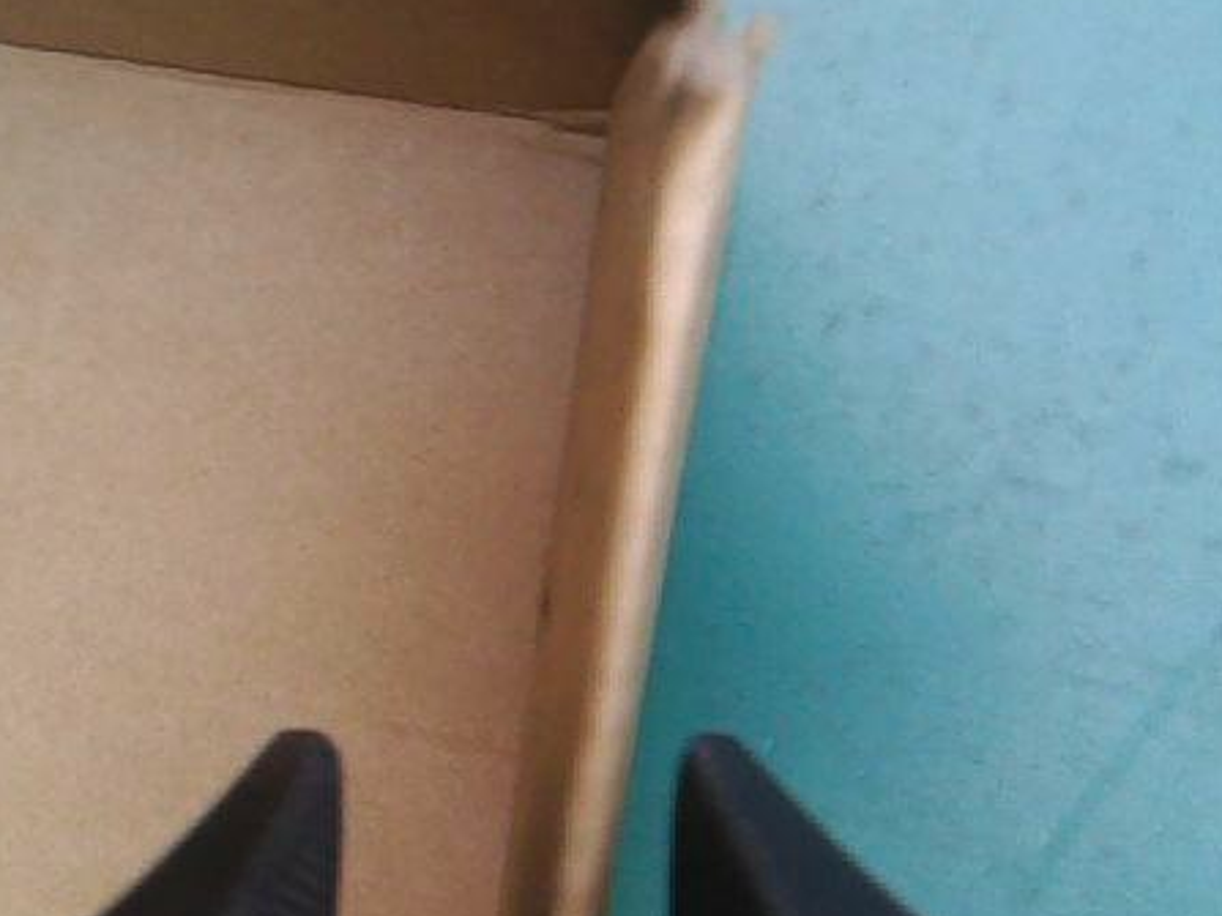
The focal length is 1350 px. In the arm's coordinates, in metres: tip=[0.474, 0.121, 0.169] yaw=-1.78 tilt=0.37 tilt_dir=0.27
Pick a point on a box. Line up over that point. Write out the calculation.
Box: at (159, 291)
Spot straight below the gripper: (589, 670)
Error right in the picture ≈ -0.068 m
Error up in the picture ≈ 0.056 m
Picture right, in the arm's axes = (cos(yaw), sin(yaw)) = (cos(-1.78), sin(-1.78)) = (-0.208, -0.978)
Picture up, in the arm's axes = (-sin(yaw), cos(yaw)) = (0.978, -0.208)
Move = error right × picture right + error up × picture up = -0.068 × (-0.208, -0.978) + 0.056 × (0.978, -0.208) = (0.069, 0.055) m
Goal = tip + move = (0.474, 0.121) + (0.069, 0.055) = (0.543, 0.176) m
Length of the move = √(0.069² + 0.055²) = 0.088 m
Already lined up (within 0.02 m)? 0.088 ≥ 0.02, so no
